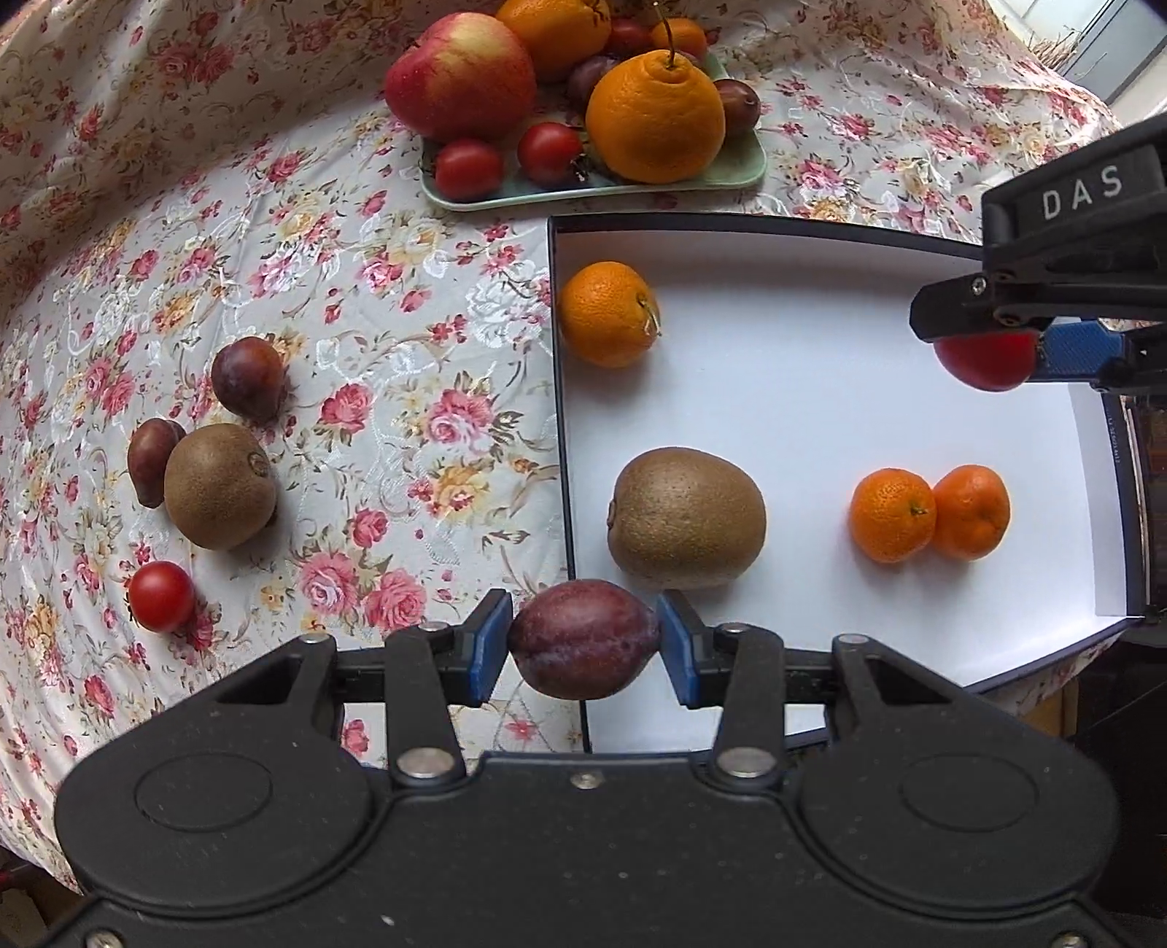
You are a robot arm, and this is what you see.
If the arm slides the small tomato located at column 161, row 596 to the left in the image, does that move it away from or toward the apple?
away from

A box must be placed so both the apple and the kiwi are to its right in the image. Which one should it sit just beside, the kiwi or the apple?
the apple

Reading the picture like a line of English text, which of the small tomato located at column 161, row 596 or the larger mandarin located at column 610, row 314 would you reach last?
the larger mandarin

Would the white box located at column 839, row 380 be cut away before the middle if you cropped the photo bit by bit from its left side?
no

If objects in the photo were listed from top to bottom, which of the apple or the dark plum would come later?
the dark plum

